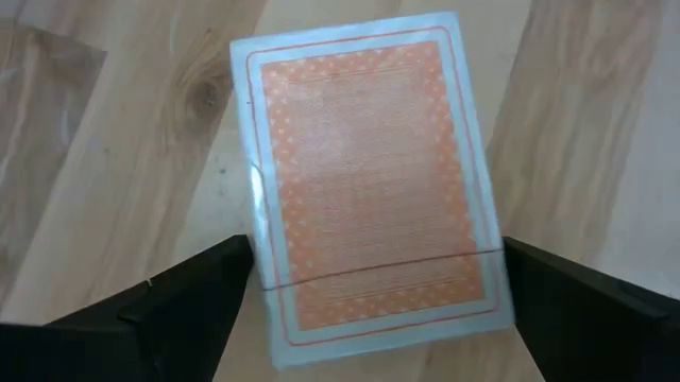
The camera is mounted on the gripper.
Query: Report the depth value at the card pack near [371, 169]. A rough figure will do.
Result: 10cm.
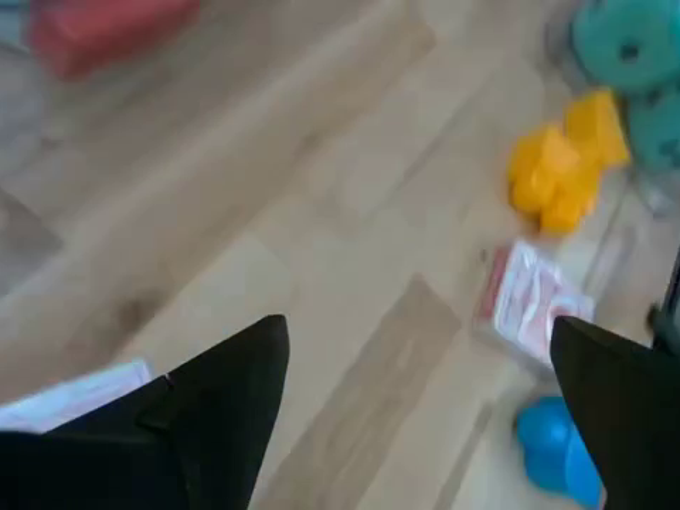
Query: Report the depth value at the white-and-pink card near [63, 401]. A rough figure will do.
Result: 16cm.
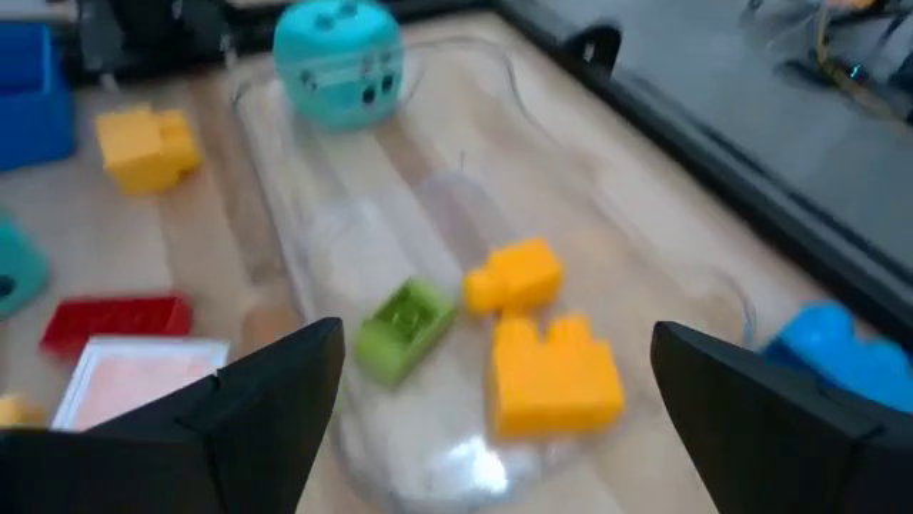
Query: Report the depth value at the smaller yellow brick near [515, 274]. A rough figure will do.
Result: 28cm.
